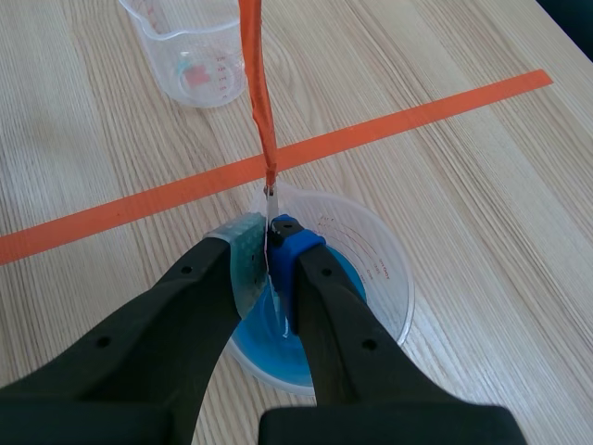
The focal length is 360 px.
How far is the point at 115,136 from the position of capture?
27.8 cm

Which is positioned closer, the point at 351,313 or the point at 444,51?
the point at 351,313

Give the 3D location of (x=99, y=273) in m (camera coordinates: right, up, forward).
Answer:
(-0.135, -0.035, 0.239)

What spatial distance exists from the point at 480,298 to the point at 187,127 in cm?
25.8

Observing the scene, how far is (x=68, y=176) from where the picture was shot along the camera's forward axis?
0.261 meters

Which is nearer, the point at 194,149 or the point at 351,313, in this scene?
the point at 351,313

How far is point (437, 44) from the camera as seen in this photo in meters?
0.356

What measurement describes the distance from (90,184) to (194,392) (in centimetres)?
23.0

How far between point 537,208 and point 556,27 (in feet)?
0.760

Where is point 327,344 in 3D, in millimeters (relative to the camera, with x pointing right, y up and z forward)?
(5, -24, 71)

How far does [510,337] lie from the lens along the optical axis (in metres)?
0.255

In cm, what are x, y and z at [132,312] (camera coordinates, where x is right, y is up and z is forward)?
(-3.1, -1.7, 6.7)

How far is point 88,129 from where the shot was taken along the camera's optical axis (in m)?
0.277

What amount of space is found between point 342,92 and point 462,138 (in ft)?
0.371

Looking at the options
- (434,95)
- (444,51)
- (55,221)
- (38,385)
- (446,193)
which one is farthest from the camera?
(444,51)

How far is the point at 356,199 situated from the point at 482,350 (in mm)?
139

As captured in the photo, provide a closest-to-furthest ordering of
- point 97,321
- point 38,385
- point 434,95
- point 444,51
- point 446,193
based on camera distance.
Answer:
point 38,385, point 97,321, point 446,193, point 434,95, point 444,51

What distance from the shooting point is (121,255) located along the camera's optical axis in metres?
0.245

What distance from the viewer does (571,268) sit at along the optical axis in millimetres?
281

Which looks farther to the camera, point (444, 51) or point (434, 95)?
point (444, 51)

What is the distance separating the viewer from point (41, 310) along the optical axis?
0.226m

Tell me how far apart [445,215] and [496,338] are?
96 millimetres

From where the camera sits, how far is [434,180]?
0.296 m
